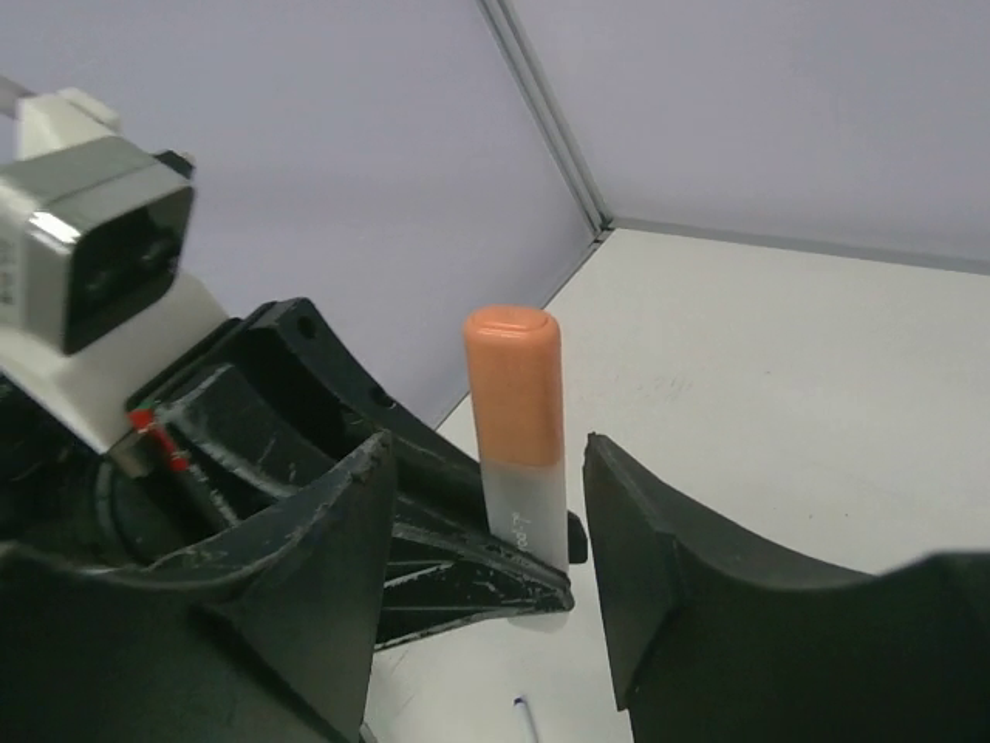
Q1. Could you estimate how far the orange cap is from the fingertips of the gripper in centimeters? Round it.
A1. 3 cm

